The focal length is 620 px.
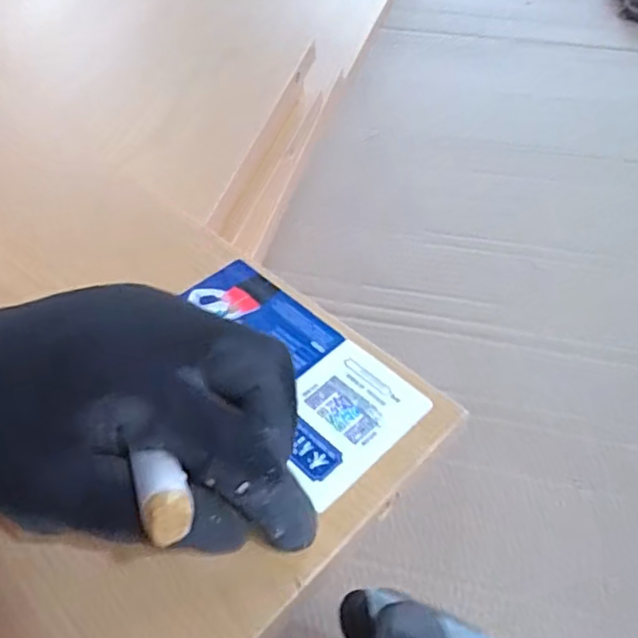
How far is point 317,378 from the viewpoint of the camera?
24.7 centimetres

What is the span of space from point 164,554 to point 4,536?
0.05 m

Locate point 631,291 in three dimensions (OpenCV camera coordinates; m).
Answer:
(0.216, -0.019, 0.419)

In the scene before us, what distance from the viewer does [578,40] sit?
2.227 ft

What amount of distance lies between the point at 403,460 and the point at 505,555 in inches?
5.03

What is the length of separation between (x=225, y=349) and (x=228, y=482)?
39 mm

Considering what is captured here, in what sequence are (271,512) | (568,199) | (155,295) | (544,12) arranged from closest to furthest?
(271,512)
(155,295)
(568,199)
(544,12)

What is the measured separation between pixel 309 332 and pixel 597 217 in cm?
31.0

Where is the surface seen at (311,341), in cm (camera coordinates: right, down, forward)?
(-0.3, 0.9, 25.9)

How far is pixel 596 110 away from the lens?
1.869 feet

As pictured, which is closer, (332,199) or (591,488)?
(591,488)

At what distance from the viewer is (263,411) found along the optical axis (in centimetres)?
19.6

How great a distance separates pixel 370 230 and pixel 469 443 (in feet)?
0.63

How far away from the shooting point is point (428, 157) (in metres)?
0.53

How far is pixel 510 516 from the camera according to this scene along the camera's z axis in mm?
320

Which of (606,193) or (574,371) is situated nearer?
(574,371)

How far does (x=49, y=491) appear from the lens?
178mm

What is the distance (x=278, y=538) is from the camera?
190mm

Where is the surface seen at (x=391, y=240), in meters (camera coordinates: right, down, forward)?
(0.055, -0.059, 0.464)

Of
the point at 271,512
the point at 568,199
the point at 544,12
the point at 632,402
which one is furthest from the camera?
the point at 544,12

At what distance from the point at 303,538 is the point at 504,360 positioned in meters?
0.23

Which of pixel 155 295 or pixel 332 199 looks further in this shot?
pixel 332 199

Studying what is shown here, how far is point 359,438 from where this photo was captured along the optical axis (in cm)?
22.9
